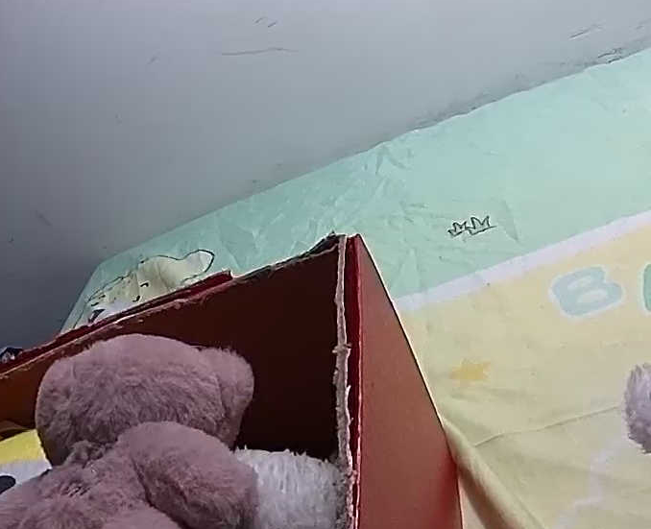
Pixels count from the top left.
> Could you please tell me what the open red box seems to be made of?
Thick cardboard
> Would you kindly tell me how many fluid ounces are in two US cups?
There are 16 US fluid ounces in two US cups.
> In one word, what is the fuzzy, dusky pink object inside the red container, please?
Toy
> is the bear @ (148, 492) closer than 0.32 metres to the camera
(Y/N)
Y
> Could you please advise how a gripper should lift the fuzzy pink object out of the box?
Grasp it gently around its soft body and lift it straight up so that it clears the sides.
